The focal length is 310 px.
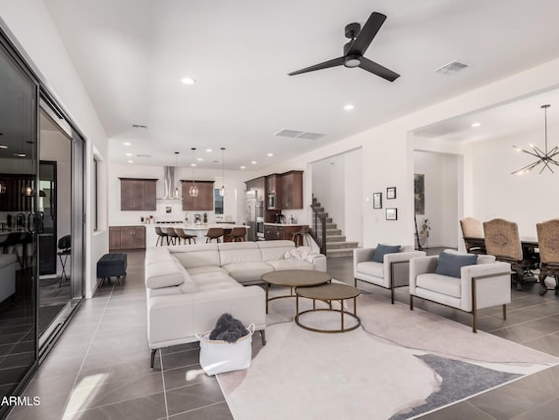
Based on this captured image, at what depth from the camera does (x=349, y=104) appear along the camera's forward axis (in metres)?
5.15

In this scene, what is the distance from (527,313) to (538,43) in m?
3.17

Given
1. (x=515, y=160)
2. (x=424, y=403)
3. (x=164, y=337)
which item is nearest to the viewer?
(x=424, y=403)

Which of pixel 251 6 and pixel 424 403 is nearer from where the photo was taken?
pixel 424 403

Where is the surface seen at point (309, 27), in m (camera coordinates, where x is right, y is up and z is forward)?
(0.29, 1.76, 2.97)

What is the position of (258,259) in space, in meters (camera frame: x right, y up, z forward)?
(-0.36, -0.86, 5.41)

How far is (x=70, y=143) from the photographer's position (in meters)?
4.50

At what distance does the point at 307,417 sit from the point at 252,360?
0.85 meters

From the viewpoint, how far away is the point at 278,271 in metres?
4.30

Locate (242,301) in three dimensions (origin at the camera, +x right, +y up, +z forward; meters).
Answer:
(-0.34, -0.85, 2.87)

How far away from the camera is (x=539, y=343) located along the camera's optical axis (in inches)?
117

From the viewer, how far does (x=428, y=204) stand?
34.2ft

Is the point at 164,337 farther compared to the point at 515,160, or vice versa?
the point at 515,160

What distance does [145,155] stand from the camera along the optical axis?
378 inches

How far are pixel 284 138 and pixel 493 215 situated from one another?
5621 millimetres

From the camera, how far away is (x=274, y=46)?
332 centimetres

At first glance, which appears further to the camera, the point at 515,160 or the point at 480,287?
the point at 515,160

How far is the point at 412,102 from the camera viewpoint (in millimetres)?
5075

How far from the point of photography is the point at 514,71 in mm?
3946

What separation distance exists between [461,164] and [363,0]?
277 inches

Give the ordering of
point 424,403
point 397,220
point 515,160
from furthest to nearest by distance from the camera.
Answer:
point 515,160 → point 397,220 → point 424,403

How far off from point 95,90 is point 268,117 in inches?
109

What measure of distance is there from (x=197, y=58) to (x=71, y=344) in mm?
3288
